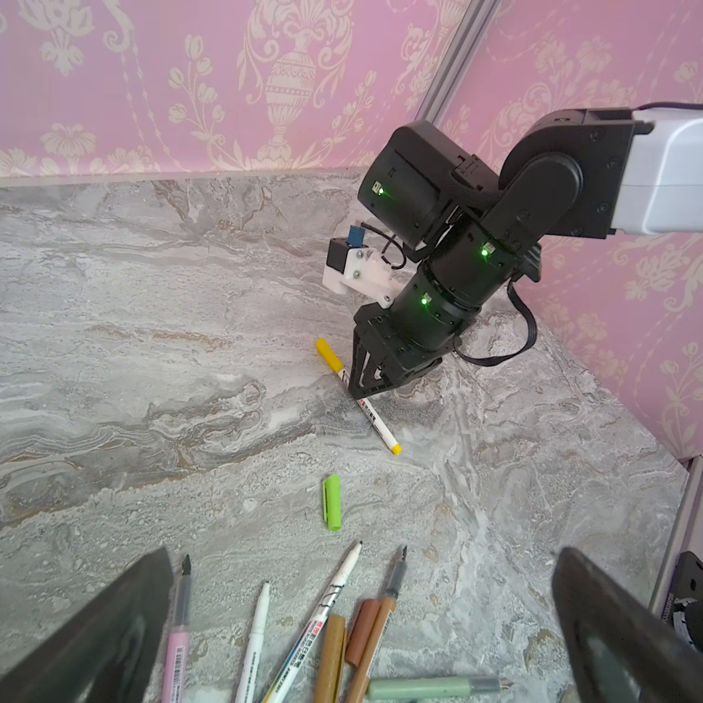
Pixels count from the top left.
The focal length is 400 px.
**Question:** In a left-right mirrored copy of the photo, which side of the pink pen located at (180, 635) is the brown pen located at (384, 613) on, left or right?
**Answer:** left

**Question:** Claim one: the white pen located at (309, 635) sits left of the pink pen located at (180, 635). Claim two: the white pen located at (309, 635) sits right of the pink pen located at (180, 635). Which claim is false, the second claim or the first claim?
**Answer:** the first claim

